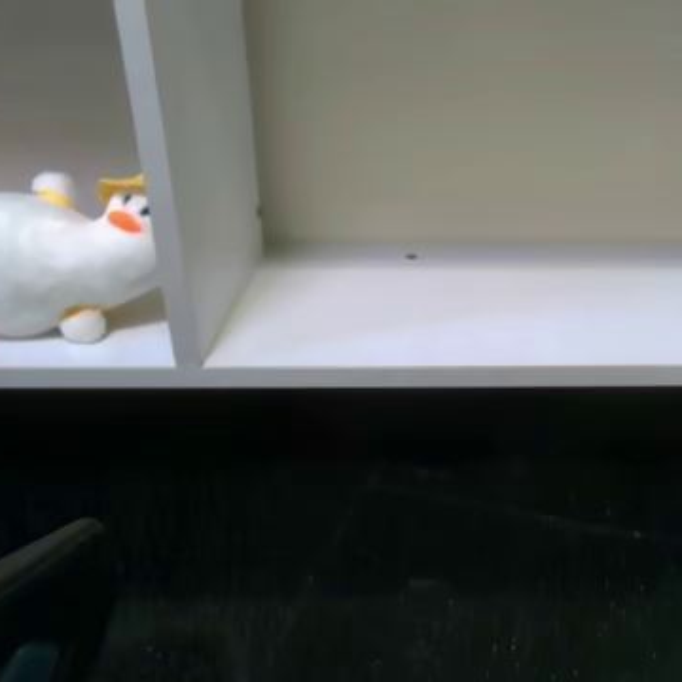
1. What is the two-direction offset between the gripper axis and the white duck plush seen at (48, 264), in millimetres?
left 188 mm, down 38 mm
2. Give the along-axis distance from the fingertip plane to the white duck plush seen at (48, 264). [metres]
roughly 0.220 m
